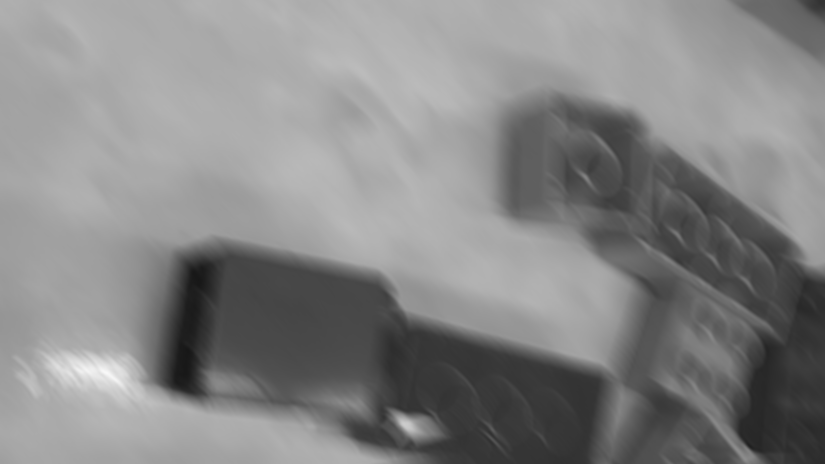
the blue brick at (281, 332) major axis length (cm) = 4.8
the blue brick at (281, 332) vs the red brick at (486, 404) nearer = blue brick
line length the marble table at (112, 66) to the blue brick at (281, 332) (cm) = 7.3
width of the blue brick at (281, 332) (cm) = 3.2
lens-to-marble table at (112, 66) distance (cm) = 18.8
